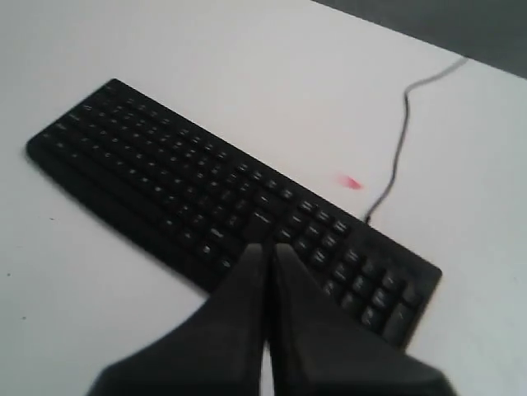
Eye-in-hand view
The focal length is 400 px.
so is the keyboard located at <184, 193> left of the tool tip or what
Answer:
Yes
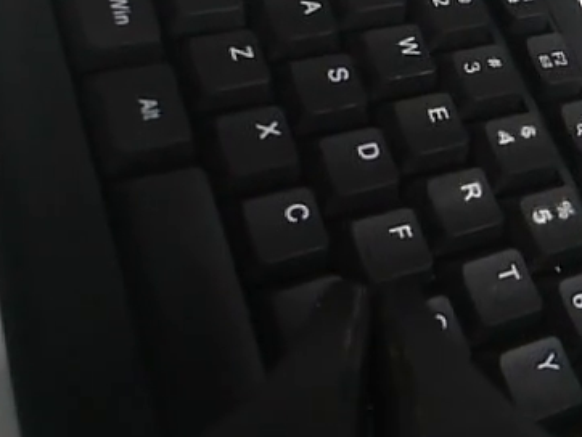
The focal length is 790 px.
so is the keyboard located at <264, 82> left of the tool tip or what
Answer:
Yes
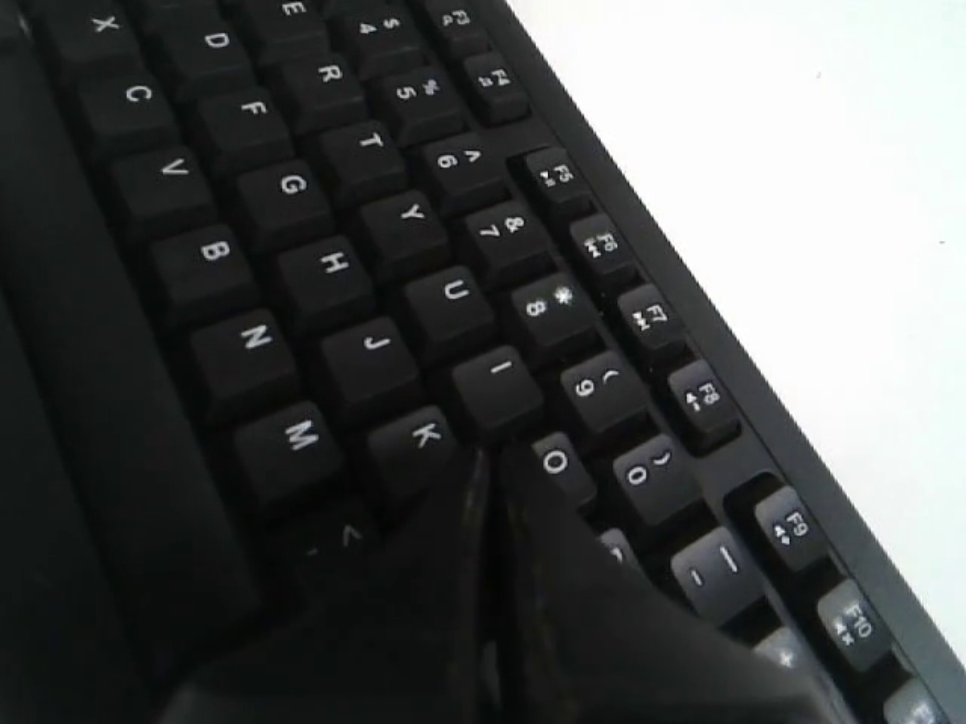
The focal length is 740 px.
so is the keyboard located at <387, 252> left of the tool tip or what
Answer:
Yes
